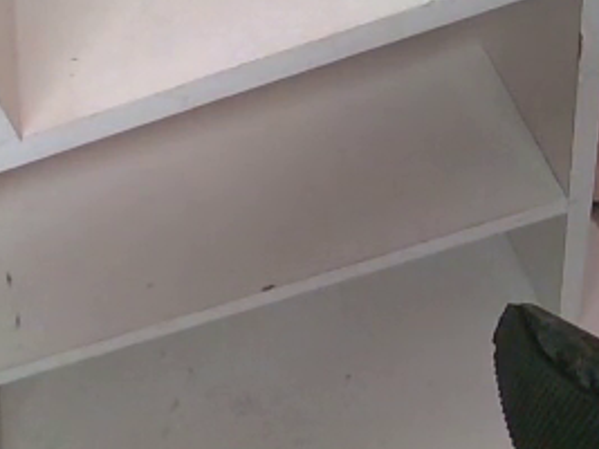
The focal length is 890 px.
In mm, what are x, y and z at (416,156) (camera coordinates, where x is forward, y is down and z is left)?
(400, -31, -51)

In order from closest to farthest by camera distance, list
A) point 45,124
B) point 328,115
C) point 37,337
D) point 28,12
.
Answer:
point 45,124 → point 28,12 → point 37,337 → point 328,115

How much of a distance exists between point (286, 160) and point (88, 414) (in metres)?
0.20

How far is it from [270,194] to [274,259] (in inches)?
1.37

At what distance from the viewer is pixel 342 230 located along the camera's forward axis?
15.16 inches

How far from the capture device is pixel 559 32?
316 millimetres

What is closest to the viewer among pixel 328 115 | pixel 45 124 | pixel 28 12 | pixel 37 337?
pixel 45 124

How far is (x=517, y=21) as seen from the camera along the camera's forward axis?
0.36 metres

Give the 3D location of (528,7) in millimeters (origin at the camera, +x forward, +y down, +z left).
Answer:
(344, -83, -86)

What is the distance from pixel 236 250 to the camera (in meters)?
0.39

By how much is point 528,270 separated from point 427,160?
122mm

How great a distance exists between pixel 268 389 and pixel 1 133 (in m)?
0.26

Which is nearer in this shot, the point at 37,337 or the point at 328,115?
the point at 37,337

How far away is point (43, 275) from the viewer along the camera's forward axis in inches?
15.83

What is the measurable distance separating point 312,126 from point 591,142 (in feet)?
0.42

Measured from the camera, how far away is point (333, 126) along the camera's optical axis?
418 mm

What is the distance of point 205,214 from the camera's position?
403 millimetres

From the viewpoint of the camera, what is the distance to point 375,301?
0.50m

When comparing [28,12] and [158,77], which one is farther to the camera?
[28,12]

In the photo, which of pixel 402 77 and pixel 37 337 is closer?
pixel 37 337

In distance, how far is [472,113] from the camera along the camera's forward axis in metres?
0.41

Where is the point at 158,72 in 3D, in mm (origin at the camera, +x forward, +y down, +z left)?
(278, -48, 45)

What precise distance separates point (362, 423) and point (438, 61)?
18.7 cm
